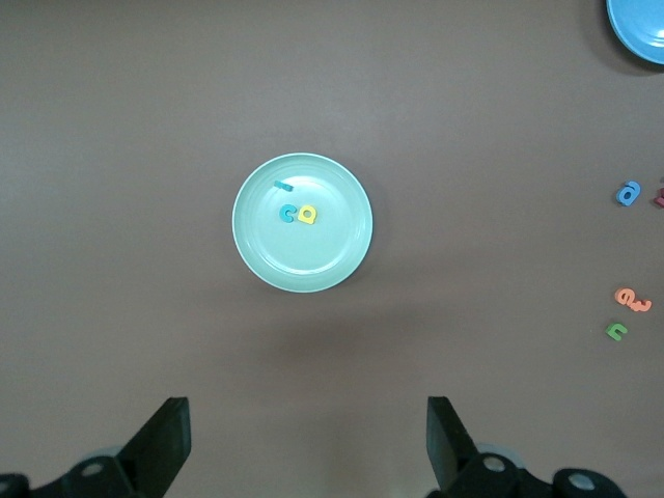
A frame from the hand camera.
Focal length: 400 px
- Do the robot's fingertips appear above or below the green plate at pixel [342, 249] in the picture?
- below
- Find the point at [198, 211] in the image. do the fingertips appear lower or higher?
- lower
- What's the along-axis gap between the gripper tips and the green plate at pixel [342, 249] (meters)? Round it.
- 0.43 m
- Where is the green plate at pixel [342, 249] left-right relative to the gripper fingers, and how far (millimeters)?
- right 21 mm
